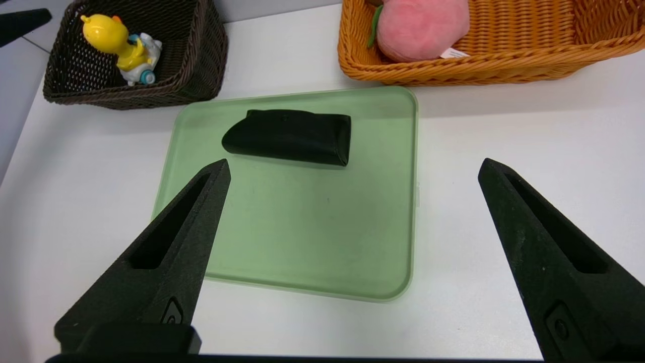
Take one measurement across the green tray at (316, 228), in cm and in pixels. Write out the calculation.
Actual size ≈ 27.3 cm
Edge pixels: (283, 288), (286, 95)
Apparent size = √((286 − 283)² + (288 − 95)²) = 193 px
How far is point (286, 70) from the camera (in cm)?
50.7
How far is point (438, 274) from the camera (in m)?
0.358
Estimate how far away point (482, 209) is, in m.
0.363
